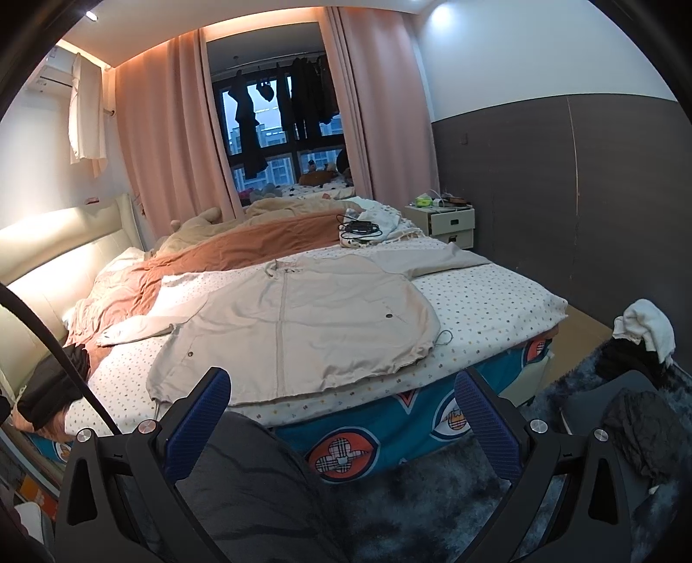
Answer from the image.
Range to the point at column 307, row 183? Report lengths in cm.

approximately 243.6 cm

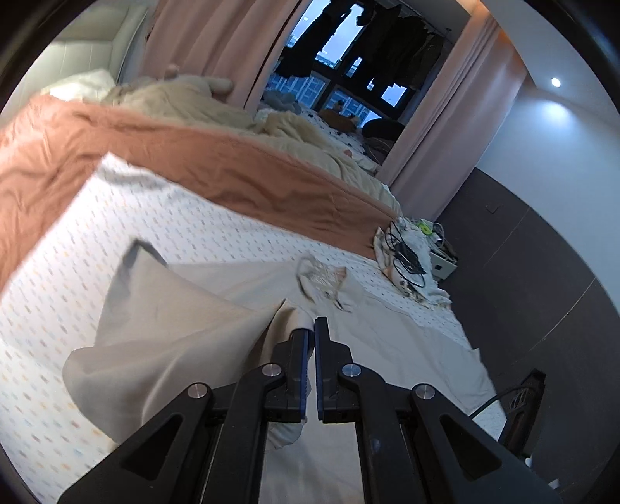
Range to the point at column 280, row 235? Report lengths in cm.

approximately 60.0 cm

